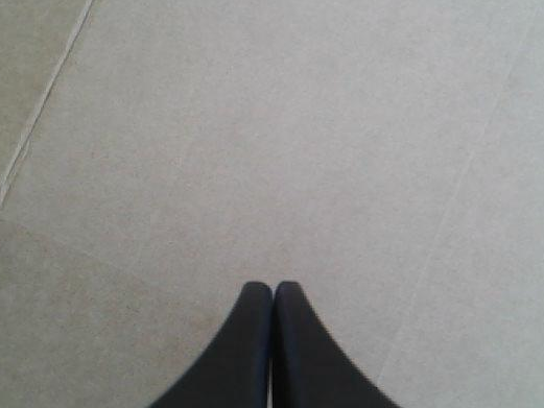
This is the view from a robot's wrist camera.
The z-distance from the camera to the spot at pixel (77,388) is 0.232 metres.
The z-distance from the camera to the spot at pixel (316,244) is 0.232 metres.
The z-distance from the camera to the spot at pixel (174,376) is 0.231 metres.
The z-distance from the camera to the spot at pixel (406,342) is 0.231 metres.
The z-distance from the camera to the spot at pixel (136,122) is 0.234 metres.
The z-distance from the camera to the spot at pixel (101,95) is 0.235 metres.
